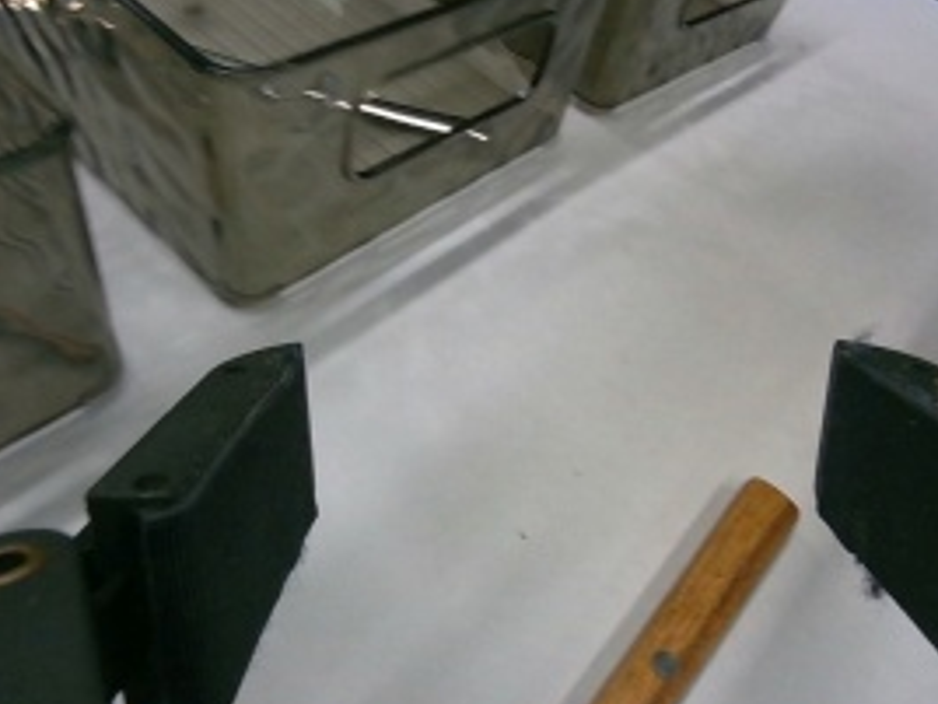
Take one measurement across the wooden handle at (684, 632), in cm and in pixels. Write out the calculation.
Actual size ≈ 1.4 cm
Opposite edges: (657, 613), (708, 649)
Size in pixels = sqrt((708 - 657)^2 + (649 - 613)^2) = 62 px
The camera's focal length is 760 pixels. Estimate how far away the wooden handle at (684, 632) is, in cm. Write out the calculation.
Distance = focal length * actual size / size in pixels = 760 * 1.4 / 62 = 17.2 cm
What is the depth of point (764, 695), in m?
0.175
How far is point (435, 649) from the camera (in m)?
0.165
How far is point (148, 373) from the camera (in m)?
0.191
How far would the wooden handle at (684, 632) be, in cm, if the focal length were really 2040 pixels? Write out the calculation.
Distance = focal length * actual size / size in pixels = 2040 * 1.4 / 62 = 46.1 cm
